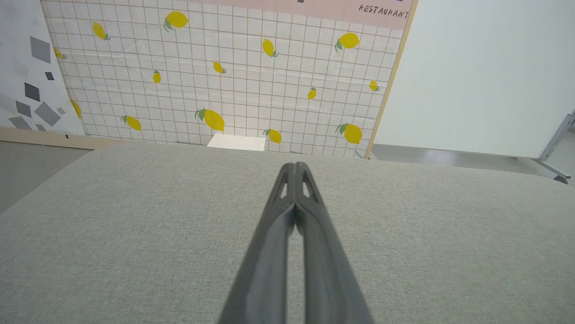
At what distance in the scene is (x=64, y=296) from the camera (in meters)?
0.185

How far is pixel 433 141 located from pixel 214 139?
44.28 inches

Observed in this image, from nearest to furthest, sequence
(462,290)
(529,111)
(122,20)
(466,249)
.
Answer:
(462,290)
(466,249)
(122,20)
(529,111)

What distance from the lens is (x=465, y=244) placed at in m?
0.276

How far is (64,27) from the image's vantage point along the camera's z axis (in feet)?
2.396

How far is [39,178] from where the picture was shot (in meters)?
0.832

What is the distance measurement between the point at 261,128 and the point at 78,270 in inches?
30.64

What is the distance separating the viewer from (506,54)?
0.942 metres

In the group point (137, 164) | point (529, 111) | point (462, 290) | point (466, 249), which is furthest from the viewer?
point (529, 111)

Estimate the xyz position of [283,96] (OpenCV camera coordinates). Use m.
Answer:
(-0.007, -0.225, 0.875)

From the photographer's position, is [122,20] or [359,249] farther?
[122,20]

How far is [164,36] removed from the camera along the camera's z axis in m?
0.760

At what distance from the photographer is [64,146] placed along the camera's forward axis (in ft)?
3.254

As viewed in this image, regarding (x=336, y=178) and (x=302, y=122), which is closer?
(x=336, y=178)

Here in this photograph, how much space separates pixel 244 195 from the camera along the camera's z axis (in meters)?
0.318

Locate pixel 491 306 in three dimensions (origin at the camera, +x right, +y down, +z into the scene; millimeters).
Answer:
(212, 157, 209)

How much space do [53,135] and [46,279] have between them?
3.734ft

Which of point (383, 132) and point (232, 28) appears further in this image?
point (383, 132)

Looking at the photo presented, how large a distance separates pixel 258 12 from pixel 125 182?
66.8 cm

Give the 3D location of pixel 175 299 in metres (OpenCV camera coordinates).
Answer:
(-0.098, 0.131, 0.193)

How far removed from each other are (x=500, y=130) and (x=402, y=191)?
4.102 ft

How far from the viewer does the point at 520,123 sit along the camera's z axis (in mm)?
1114

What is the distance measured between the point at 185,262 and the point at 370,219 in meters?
0.232
